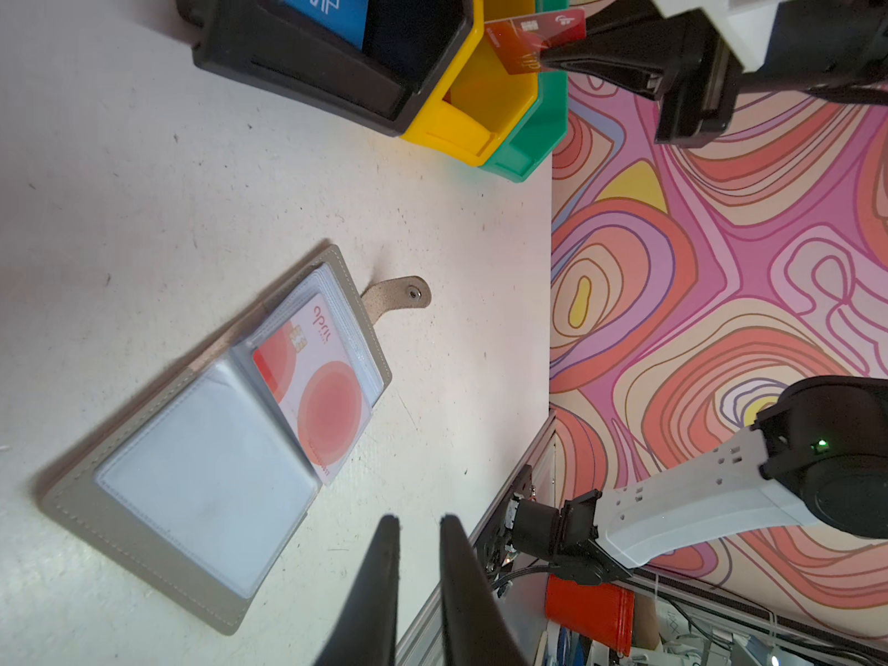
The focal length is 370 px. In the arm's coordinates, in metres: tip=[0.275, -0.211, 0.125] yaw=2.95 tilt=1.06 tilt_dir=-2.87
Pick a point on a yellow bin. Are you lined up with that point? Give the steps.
Yellow bin: at (467, 126)
Going straight down, the gripper lands at: (187, 452)
Error right in the picture ≈ 0.179 m
Error up in the picture ≈ 0.175 m
Picture right, in the arm's axes = (cos(yaw), sin(yaw)) = (cos(2.95), sin(2.95)) = (-0.982, 0.190)
Picture up, in the arm's axes = (-sin(yaw), cos(yaw)) = (-0.190, -0.982)
Move = error right × picture right + error up × picture up = 0.179 × (-0.982, 0.190) + 0.175 × (-0.190, -0.982) = (-0.209, -0.138) m
Target = tip + move = (0.275, -0.211) + (-0.209, -0.138) = (0.066, -0.349) m
Distance to move = √((-0.209)² + (-0.138)²) = 0.250 m
Lined up (within 0.02 m)? 0.250 ≥ 0.02, so no
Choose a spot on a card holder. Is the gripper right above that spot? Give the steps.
Card holder: at (148, 493)
Going straight down, the gripper lands at: (187, 452)
Error right in the picture ≈ -0.014 m
Error up in the picture ≈ -0.011 m
Picture right, in the arm's axes = (cos(yaw), sin(yaw)) = (cos(2.95), sin(2.95)) = (-0.982, 0.190)
Picture up, in the arm's axes = (-sin(yaw), cos(yaw)) = (-0.190, -0.982)
Move = error right × picture right + error up × picture up = -0.014 × (-0.982, 0.190) + (-0.011) × (-0.190, -0.982) = (0.016, 0.008) m
Target = tip + move = (0.275, -0.211) + (0.016, 0.008) = (0.291, -0.203) m
Distance to move = √(0.016² + 0.008²) = 0.018 m
Lined up (within 0.02 m)? 0.018 < 0.02, so yes
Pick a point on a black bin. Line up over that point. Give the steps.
Black bin: at (267, 47)
Going straight down, the gripper lands at: (187, 452)
Error right in the picture ≈ 0.018 m
Error up in the picture ≈ 0.146 m
Picture right, in the arm's axes = (cos(yaw), sin(yaw)) = (cos(2.95), sin(2.95)) = (-0.982, 0.190)
Picture up, in the arm's axes = (-sin(yaw), cos(yaw)) = (-0.190, -0.982)
Move = error right × picture right + error up × picture up = 0.018 × (-0.982, 0.190) + 0.146 × (-0.190, -0.982) = (-0.045, -0.140) m
Target = tip + move = (0.275, -0.211) + (-0.045, -0.140) = (0.230, -0.351) m
Distance to move = √((-0.045)² + (-0.140)²) = 0.147 m
Lined up before the move (within 0.02 m)? 0.147 ≥ 0.02, so no
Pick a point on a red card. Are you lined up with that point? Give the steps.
Red card: at (518, 35)
Going straight down, the gripper lands at: (187, 452)
Error right in the picture ≈ 0.154 m
Error up in the picture ≈ 0.205 m
Picture right, in the arm's axes = (cos(yaw), sin(yaw)) = (cos(2.95), sin(2.95)) = (-0.982, 0.190)
Picture up, in the arm's axes = (-sin(yaw), cos(yaw)) = (-0.190, -0.982)
Move = error right × picture right + error up × picture up = 0.154 × (-0.982, 0.190) + 0.205 × (-0.190, -0.982) = (-0.190, -0.172) m
Target = tip + move = (0.275, -0.211) + (-0.190, -0.172) = (0.085, -0.383) m
Distance to move = √((-0.190)² + (-0.172)²) = 0.256 m
Lined up (within 0.02 m)? 0.256 ≥ 0.02, so no
